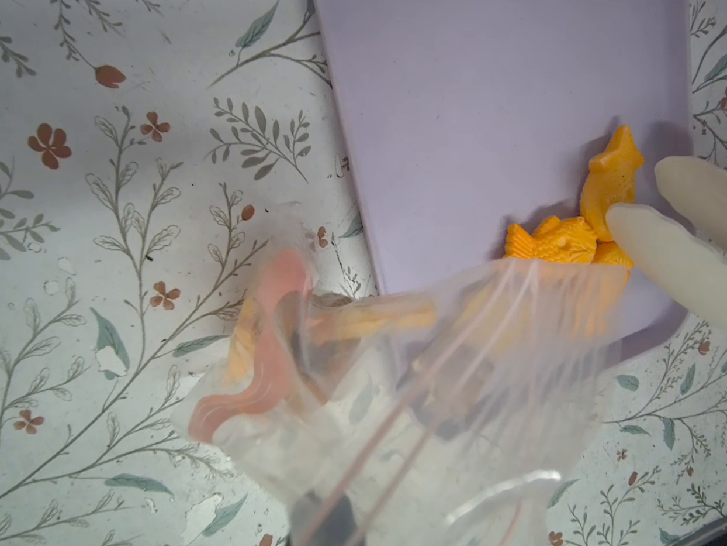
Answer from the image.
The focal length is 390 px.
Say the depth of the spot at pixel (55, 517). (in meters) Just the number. 0.186
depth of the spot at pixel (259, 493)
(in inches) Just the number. 8.6
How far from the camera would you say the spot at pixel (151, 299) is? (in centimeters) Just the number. 18.7
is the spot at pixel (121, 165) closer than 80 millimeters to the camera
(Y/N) N
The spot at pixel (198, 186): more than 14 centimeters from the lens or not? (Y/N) Y
